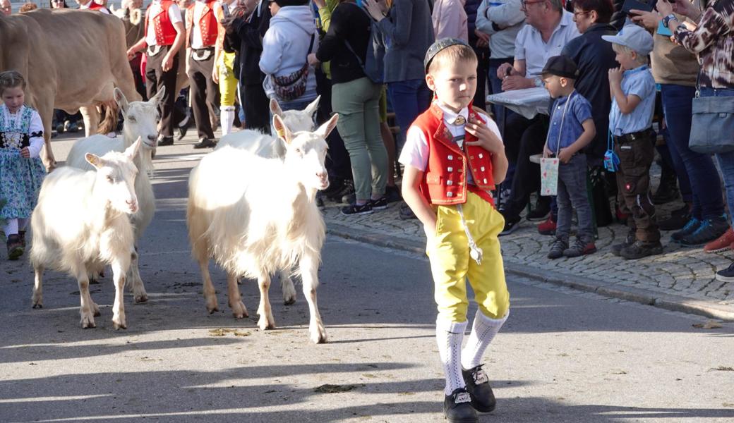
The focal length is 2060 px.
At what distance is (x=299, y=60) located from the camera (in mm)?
22291

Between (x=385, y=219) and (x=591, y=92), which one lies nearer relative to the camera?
(x=591, y=92)

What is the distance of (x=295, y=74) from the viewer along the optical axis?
22.3 metres

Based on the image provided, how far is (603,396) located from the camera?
36.3 ft

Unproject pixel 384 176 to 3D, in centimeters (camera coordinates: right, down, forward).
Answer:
(19, -39, 2286)

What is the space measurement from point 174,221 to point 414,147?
13328mm

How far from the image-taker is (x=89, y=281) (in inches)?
703

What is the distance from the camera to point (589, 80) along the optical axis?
1875 centimetres

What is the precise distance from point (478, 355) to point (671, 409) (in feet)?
3.38

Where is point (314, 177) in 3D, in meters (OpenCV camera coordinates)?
(-0.34, -0.22, 13.30)

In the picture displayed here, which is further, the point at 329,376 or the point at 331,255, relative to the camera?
the point at 331,255

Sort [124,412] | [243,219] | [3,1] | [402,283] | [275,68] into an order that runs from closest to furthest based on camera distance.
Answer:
1. [124,412]
2. [243,219]
3. [402,283]
4. [275,68]
5. [3,1]

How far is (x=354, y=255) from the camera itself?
1962 cm

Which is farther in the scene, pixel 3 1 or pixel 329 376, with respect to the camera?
pixel 3 1

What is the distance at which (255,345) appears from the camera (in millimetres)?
13754

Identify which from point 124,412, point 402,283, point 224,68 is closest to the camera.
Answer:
point 124,412

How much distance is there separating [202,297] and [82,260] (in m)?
1.82

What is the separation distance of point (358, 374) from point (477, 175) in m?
2.25

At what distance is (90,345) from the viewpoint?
45.7 ft

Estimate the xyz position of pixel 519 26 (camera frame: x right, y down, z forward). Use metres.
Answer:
(1.63, -1.98, 22.05)

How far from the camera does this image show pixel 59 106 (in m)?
29.5

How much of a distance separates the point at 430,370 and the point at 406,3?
9020 mm

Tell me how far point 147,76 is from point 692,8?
1987cm
